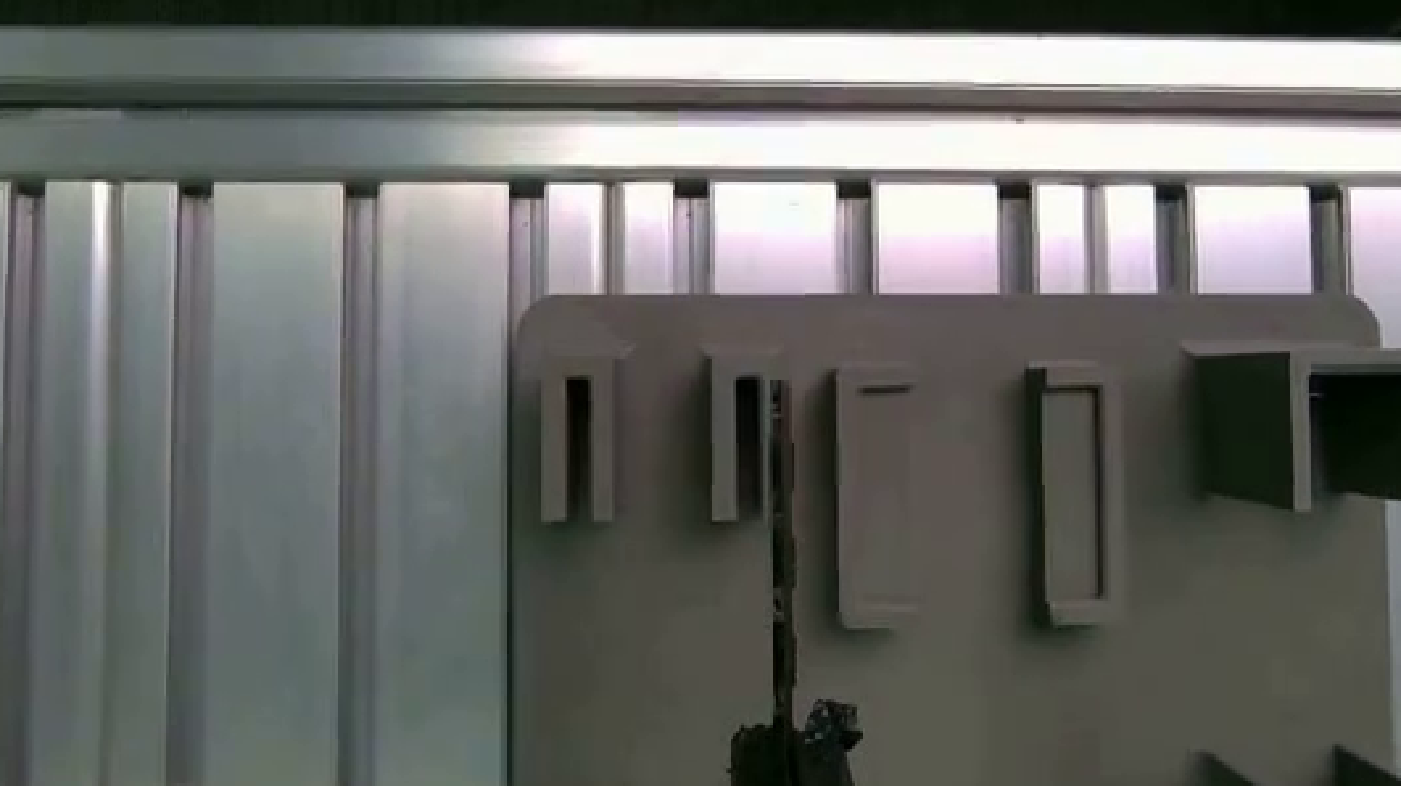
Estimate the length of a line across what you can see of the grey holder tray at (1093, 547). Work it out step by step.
Physical size: about 20.8 cm
Edge pixels: (513, 621), (1386, 621)
Size in the image = 1386 - 513 = 873 px
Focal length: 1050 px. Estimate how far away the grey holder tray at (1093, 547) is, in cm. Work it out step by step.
Depth = focal length * physical size / size in the image = 1050 * 20.8 / 873 = 25.0 cm
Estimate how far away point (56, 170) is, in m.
0.248
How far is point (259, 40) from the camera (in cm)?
25.0
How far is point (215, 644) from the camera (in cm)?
24.4
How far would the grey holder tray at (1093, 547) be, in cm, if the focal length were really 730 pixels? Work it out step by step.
Depth = focal length * physical size / size in the image = 730 * 20.8 / 873 = 17.4 cm
